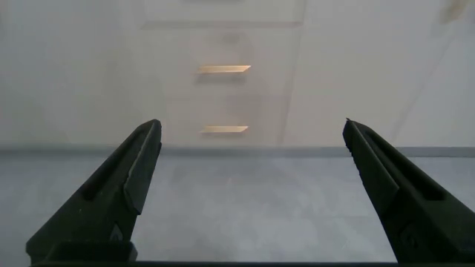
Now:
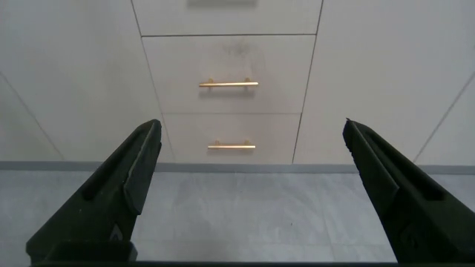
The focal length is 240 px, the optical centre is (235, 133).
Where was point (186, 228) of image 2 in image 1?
[183, 206]
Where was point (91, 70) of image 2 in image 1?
[95, 56]
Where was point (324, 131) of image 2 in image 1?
[308, 114]
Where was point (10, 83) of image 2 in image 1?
[16, 70]
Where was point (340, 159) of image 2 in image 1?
[323, 142]
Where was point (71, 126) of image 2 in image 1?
[73, 112]
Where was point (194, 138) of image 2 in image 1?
[189, 122]
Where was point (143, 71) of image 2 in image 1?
[143, 58]
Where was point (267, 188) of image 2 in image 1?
[257, 169]
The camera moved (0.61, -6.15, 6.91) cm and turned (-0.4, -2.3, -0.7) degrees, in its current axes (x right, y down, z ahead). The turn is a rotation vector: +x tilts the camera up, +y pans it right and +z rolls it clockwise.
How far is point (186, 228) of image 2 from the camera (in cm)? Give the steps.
In image 1: (183, 206)
Lens distortion: small
With the camera's turn undone = (183, 206) rotated by (0.4, 2.3, 0.7) degrees = (192, 203)
Shift in y = 203 − 228 = -25 px
Pixels from centre = 203 − 133 = 70 px
Depth = (focal length × move down − pixels from centre × move ahead) / shift = (240 × (-6.15) − 70 × 6.91) / (-25) = (-1476 − 483.7) / (-25) = -1959.7 / (-25) = 78.4 cm
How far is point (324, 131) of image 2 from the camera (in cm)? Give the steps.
In image 1: (308, 114)
Lens distortion: small
With the camera's turn undone = (308, 114) rotated by (0.4, 2.3, 0.7) degrees = (319, 113)
Shift in y = 113 − 131 = -18 px
Pixels from centre = 113 − 133 = -20 px
Depth = (focal length × move down − pixels from centre × move ahead) / shift = (240 × (-6.15) − (-20) × 6.91) / (-18) = (-1476 − (-138.2)) / (-18) = -1337.8 / (-18) = 74.3 cm
